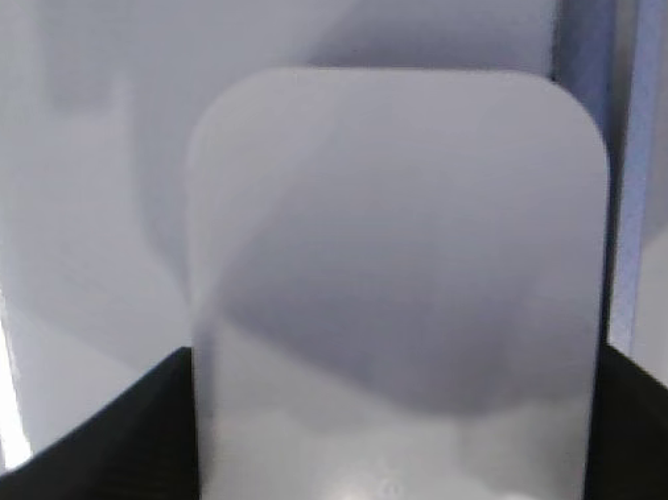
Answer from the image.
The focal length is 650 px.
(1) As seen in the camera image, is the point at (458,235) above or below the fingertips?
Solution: above
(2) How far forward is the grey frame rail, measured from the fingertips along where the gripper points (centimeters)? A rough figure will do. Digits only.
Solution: 2
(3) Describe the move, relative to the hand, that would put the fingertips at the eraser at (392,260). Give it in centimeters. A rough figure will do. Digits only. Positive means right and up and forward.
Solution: [0, 3, -1]
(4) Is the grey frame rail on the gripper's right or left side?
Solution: right
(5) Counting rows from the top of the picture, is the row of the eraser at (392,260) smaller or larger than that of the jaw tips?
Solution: smaller
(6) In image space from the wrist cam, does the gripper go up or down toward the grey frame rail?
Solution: up
